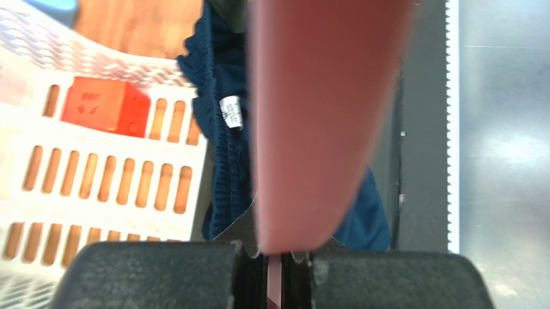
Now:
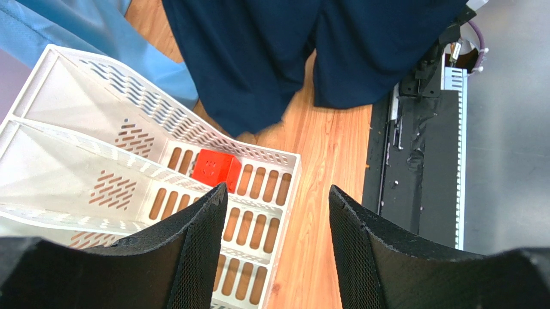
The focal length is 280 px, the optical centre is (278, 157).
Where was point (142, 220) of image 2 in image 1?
[9, 194]
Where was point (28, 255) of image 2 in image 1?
on the gripper
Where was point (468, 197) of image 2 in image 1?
[463, 114]
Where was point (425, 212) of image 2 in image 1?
[408, 139]
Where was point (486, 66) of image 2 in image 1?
out of view
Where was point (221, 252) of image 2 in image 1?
[132, 225]
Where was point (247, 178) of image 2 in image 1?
[161, 117]
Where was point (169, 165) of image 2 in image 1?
[46, 112]
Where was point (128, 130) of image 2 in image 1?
out of view
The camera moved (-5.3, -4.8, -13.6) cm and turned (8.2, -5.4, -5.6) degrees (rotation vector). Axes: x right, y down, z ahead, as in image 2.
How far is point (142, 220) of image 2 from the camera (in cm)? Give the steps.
Same point in image 1: (9, 194)
Lens distortion: small
Without the rotation = (9, 194) rotated by (-8.2, 5.4, 5.6) degrees = (47, 207)
Parallax in x = 47 - 142 = -95 px
Pixels from centre = 47 - 278 = -231 px
Depth = (focal length × move right - pixels from centre × move ahead) / parallax = (280 × (-5.3) - (-231) × (-13.6)) / (-95) = (-1484 - 3141.6) / (-95) = -4625.6 / (-95) = 48.7 cm
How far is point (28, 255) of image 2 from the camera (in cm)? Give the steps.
Same point in image 1: it moves with the camera, so can't triangulate
Depth by eye ≈ 3.5 cm
